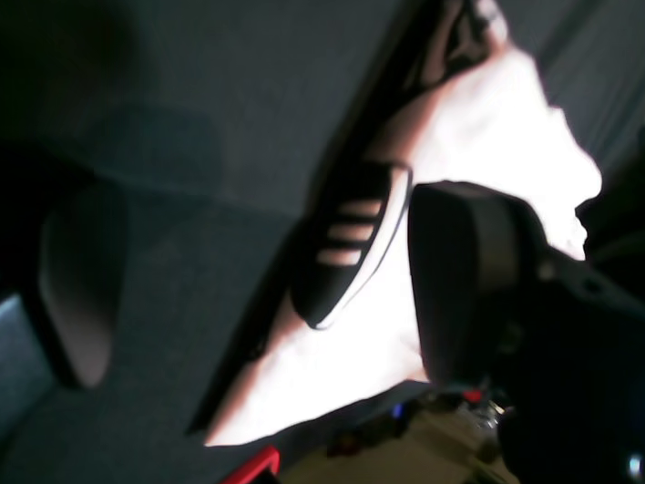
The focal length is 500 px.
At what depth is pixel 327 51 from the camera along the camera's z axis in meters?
0.150

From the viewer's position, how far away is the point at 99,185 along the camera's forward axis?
115mm

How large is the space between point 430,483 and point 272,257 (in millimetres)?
3937

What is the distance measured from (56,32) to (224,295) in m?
0.106

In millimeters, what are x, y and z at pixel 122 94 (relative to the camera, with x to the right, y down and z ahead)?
(-45, -33, 107)

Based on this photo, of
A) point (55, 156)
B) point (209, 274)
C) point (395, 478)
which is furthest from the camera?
point (395, 478)

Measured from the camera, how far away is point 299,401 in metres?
0.227

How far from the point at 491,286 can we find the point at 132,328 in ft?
0.370

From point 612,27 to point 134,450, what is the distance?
1.250 ft

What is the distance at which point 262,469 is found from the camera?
0.287 metres

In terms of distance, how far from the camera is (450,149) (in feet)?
0.612

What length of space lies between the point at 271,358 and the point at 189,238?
7.3 cm

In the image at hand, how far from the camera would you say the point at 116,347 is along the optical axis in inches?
5.87

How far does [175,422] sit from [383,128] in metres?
0.142

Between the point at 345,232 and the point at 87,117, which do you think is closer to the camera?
the point at 87,117

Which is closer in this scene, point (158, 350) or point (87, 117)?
point (87, 117)

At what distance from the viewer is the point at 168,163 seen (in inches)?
5.02

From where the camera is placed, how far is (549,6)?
25.3 cm

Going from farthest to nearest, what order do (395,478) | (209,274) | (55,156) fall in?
(395,478), (209,274), (55,156)

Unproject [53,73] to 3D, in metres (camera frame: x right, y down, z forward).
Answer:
(-0.054, -0.034, 0.093)

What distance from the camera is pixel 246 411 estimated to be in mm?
208

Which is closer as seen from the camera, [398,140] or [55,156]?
[55,156]

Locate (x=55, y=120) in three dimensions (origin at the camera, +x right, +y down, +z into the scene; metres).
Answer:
(-0.056, -0.025, 0.098)
